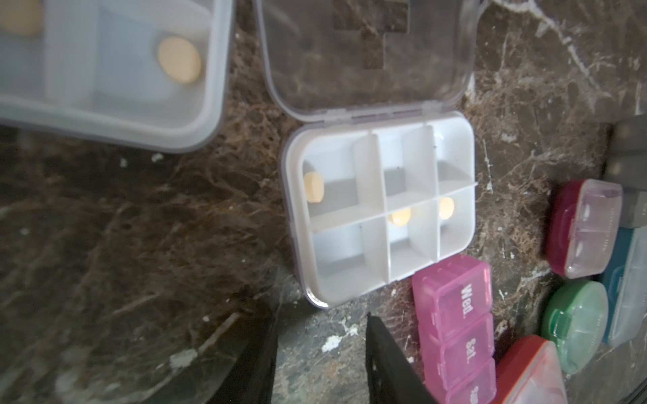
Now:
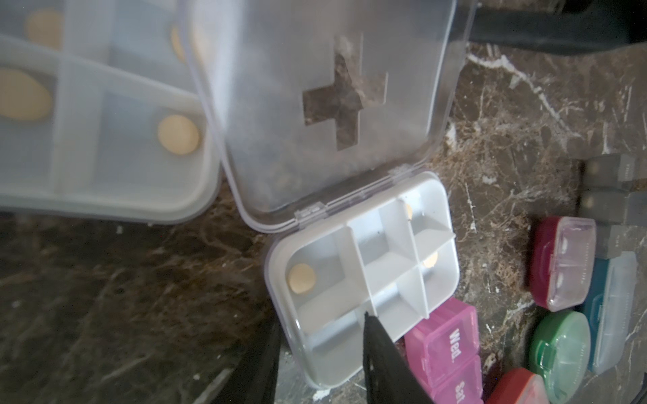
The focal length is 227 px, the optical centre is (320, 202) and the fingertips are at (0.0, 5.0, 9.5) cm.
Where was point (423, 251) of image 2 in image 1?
[443, 187]
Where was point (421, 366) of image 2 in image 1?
[431, 320]
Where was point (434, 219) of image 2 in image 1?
[456, 167]
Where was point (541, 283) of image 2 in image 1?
[559, 250]
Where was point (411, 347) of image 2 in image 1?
[421, 303]
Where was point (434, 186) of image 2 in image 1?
[461, 125]
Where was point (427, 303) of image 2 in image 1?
[440, 248]
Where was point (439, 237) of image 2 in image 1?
[460, 183]
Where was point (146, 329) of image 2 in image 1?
[154, 267]
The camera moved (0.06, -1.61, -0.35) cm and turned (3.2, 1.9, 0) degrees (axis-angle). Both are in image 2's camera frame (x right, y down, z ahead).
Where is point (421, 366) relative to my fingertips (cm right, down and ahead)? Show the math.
Same point in image 1: (431, 320)
Lens distortion: small
With the camera's turn undone = (431, 320) rotated by (-3.2, -1.9, 0) degrees = (425, 335)
Disparity in y = 335 - 366 = -31 px
Pixels from centre = 335 - 202 = 133 px
Depth = (focal length * move down - pixels from centre * move ahead) / disparity = (227 * (-1.61) - 133 * (-0.35)) / (-31) = (-365.47 - (-46.55)) / (-31) = -318.92 / (-31) = 10.3 cm
Right of the camera: about 4.6 cm
Down from the camera: about 7.0 cm
Offset = (right, down, depth) - fingertips = (4.6, 7.0, 10.3) - (0.0, 5.0, 9.5) = (4.6, 2.0, 0.8) cm
Would the fingertips close on that exact spot? no
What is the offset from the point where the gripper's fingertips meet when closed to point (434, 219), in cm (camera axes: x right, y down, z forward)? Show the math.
Same point in image 1: (456, 167)
Lens distortion: small, but non-square pixels can throw off triangulation
Depth: about 11.1 cm
Right of the camera = (x - centre x) * depth / focal length = (434 - 320) * 11.1 / 227 = 5.6 cm
Down from the camera = (y - centre y) * depth / focal length = (219 - 202) * 11.1 / 227 = 0.8 cm
Offset = (right, down, depth) - fingertips = (5.6, 0.8, 11.1) - (0.0, 5.0, 9.5) = (5.6, -4.2, 1.6) cm
Would the fingertips close on that exact spot? no
